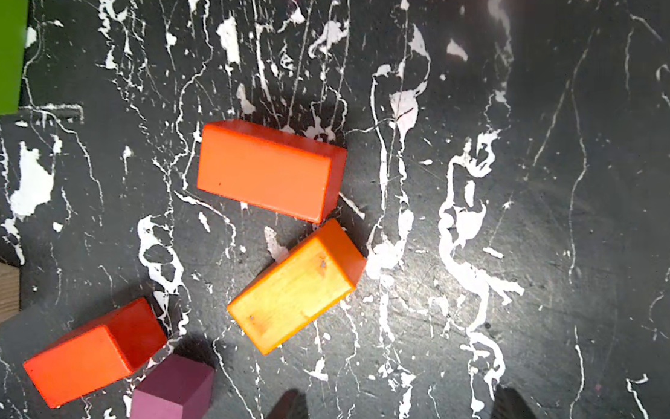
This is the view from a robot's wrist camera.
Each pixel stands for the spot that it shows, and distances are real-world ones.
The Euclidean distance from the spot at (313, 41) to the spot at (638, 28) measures 149 mm.
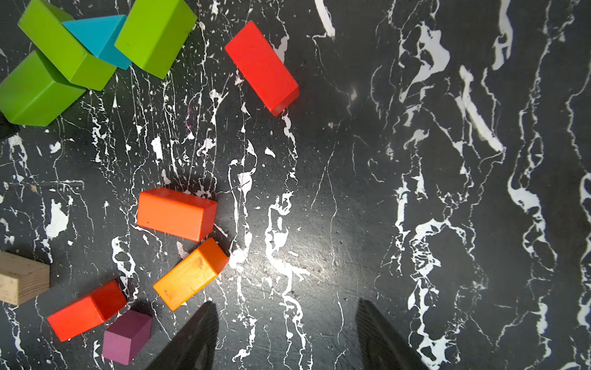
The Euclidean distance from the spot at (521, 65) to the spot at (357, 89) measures 128 mm.
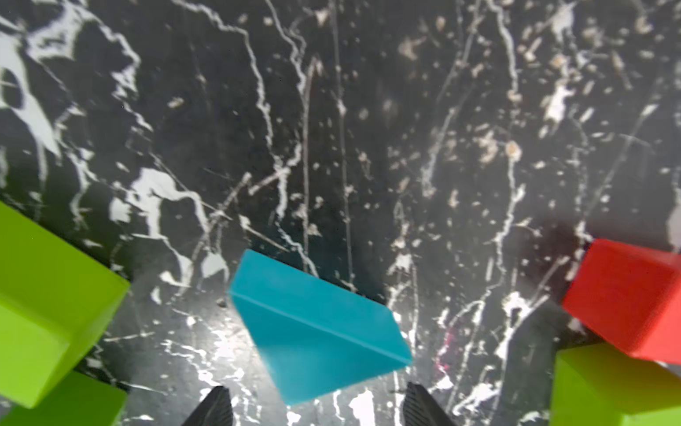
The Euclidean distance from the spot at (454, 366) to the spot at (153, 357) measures 124 mm.
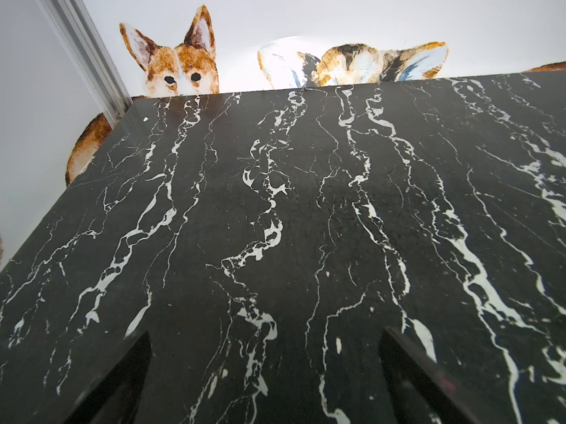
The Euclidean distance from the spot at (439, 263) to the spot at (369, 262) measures 51 mm.
